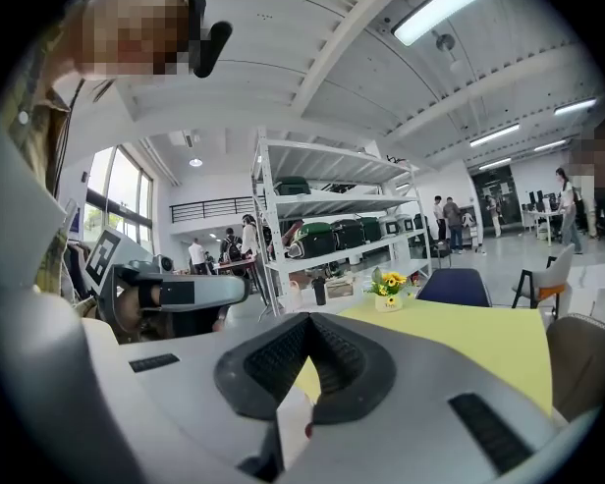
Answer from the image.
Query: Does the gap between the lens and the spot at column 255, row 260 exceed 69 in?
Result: yes
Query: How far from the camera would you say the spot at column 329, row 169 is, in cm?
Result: Maybe 147.4 cm.
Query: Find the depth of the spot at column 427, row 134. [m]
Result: The spot at column 427, row 134 sits about 2.154 m away.
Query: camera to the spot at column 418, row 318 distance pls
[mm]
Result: The camera is 456 mm from the spot at column 418, row 318.
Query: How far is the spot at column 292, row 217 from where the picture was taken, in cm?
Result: Looks like 155.3 cm.
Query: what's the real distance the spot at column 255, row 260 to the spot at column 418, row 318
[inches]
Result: Roughly 92.7 in.
